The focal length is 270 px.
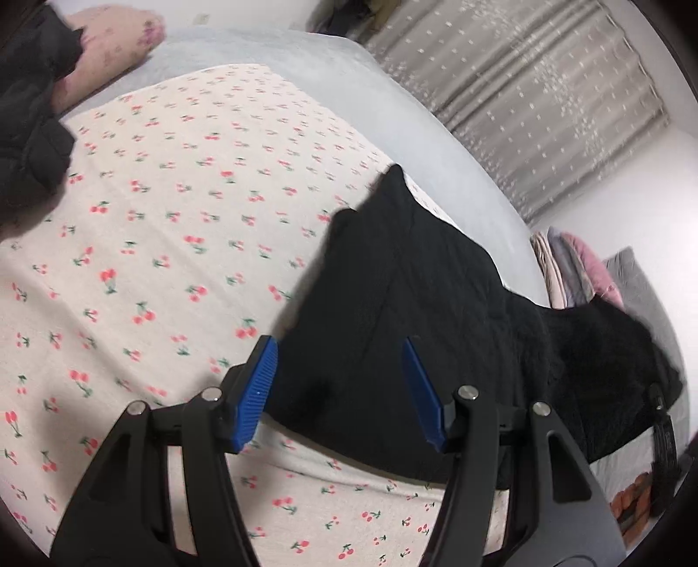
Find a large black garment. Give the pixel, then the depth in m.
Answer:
(405, 305), 0.246 m

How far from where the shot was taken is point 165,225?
172mm

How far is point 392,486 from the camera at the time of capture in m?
0.165

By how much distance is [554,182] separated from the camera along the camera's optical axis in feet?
5.349

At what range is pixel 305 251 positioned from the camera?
0.240 meters

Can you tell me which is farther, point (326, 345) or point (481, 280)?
point (481, 280)

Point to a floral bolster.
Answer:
(114, 47)

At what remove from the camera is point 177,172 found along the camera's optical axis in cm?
19.4

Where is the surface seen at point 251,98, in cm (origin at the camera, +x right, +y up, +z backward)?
(-11.9, 24.7, -29.9)

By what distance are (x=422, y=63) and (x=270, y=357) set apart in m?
2.215

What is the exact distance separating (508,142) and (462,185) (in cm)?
163.3

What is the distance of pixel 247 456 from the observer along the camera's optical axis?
133 mm

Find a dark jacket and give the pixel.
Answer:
[26,114]

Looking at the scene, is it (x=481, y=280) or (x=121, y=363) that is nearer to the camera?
(x=121, y=363)

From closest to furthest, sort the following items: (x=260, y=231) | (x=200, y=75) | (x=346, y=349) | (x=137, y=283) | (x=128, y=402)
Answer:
(x=128, y=402) < (x=137, y=283) < (x=346, y=349) < (x=260, y=231) < (x=200, y=75)

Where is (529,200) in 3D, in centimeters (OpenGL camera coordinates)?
(168.2, 66.7, -184.2)

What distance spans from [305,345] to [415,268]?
0.159 m

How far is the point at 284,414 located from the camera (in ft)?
0.489

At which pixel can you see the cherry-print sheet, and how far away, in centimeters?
[174, 227], 17.5 centimeters

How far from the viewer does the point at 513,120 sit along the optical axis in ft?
4.885

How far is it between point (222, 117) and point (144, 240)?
0.188 metres
